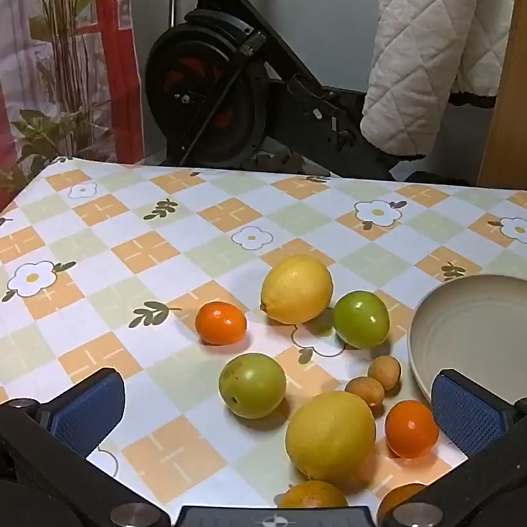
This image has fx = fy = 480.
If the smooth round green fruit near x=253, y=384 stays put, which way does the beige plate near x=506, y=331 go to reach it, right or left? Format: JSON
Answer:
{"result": "left"}
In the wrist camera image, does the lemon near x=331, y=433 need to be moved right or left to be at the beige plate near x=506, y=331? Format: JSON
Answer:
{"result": "right"}
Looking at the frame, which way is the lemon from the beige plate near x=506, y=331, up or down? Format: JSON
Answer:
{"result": "down"}
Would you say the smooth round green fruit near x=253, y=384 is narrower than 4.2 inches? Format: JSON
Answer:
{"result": true}
